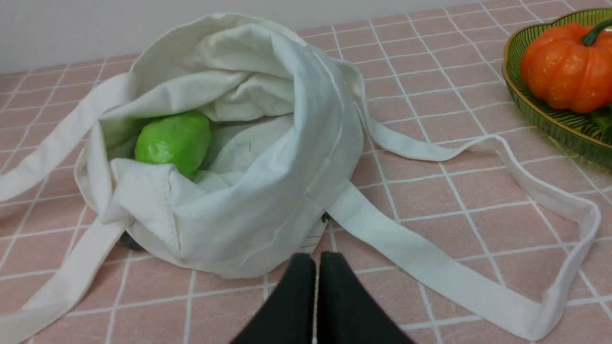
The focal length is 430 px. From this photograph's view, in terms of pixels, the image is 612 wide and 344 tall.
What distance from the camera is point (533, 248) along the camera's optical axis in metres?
0.280

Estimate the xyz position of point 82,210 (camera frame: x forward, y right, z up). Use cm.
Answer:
(33.9, -17.6, -2.6)

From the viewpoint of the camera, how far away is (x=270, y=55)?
0.298 metres

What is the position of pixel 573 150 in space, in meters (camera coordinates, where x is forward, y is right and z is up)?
(0.327, 0.199, 0.020)

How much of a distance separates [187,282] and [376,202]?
0.143 m

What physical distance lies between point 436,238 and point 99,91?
9.93 inches

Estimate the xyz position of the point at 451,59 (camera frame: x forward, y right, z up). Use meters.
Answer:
(0.462, 0.153, 0.126)

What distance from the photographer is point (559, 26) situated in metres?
0.375

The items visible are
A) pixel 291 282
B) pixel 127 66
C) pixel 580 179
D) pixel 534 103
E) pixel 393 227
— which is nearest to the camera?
pixel 291 282

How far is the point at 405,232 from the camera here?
269 mm

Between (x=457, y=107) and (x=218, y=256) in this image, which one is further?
(x=457, y=107)

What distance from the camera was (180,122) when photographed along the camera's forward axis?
1.071 feet

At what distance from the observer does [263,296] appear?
0.268 m

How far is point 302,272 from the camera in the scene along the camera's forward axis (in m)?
0.101

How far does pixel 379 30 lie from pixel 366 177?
0.261m

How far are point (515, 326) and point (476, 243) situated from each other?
0.060 m

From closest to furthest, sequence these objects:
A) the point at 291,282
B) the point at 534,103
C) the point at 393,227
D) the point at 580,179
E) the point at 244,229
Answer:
the point at 291,282
the point at 244,229
the point at 393,227
the point at 580,179
the point at 534,103

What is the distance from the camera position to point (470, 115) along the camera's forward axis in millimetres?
388

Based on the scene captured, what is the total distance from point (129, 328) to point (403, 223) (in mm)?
187

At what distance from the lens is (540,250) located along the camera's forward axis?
0.278m

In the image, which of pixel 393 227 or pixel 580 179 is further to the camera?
pixel 580 179

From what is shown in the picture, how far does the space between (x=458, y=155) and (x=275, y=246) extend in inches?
7.23
